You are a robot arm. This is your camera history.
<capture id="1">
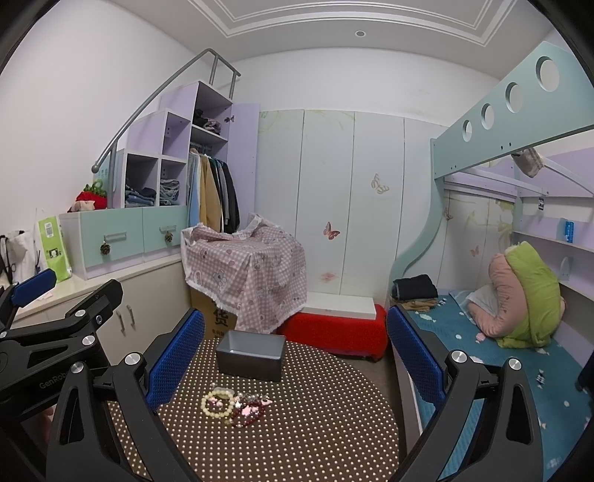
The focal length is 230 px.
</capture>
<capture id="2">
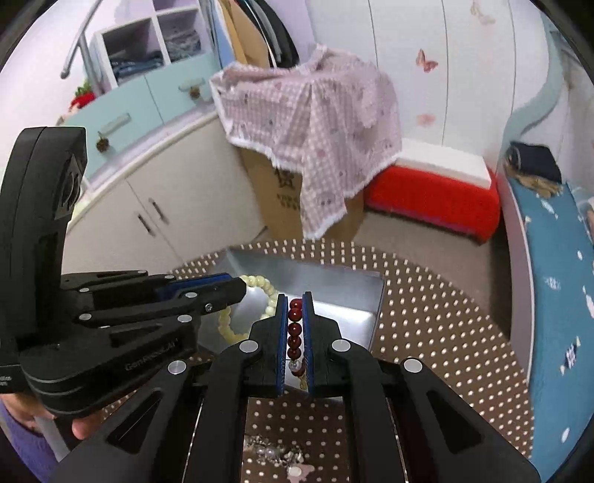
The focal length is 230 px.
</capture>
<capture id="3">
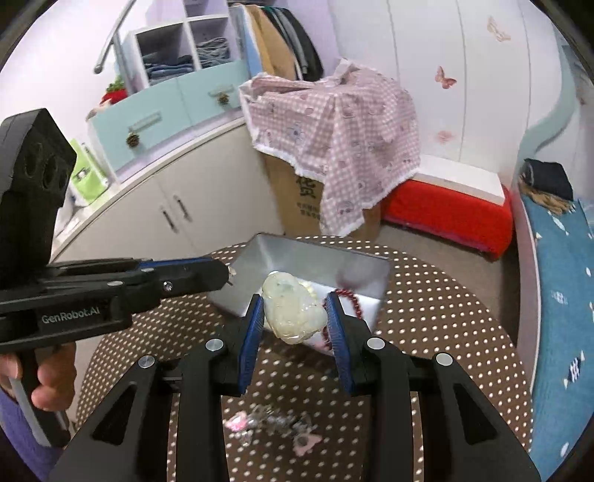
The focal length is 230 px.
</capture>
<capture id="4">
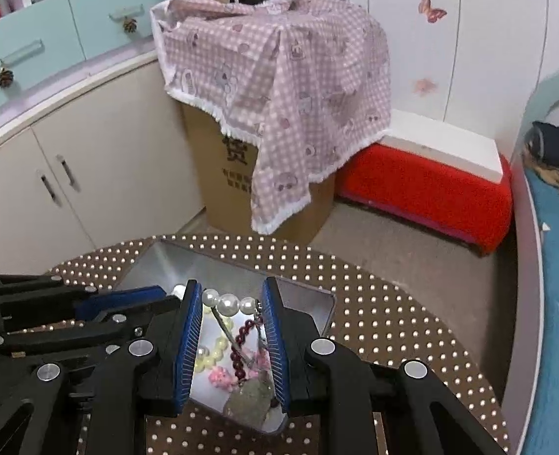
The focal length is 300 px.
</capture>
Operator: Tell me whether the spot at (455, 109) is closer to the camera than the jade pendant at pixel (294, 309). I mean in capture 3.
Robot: No.
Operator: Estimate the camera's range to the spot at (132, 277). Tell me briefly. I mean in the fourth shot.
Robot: That's 0.21 metres.
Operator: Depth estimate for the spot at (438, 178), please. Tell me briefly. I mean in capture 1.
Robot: It's 1.41 metres away.
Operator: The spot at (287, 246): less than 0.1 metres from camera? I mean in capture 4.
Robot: No.
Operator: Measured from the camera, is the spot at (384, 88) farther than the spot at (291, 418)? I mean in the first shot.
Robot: Yes.
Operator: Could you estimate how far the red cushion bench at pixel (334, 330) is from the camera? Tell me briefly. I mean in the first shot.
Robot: About 1.48 metres.
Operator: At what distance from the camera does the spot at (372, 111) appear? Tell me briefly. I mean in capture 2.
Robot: That's 0.82 metres.
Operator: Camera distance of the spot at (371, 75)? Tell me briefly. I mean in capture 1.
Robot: Roughly 1.45 metres from the viewpoint.
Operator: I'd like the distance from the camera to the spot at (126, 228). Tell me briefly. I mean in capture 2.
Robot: Close to 0.64 metres.
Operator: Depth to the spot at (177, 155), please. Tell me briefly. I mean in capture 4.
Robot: The spot at (177, 155) sits about 1.05 metres away.
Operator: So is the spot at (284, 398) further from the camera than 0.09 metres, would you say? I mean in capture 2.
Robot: Yes.
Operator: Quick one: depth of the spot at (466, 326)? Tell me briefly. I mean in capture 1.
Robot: Close to 1.09 metres.
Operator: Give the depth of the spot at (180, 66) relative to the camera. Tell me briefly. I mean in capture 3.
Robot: It's about 0.64 metres away.
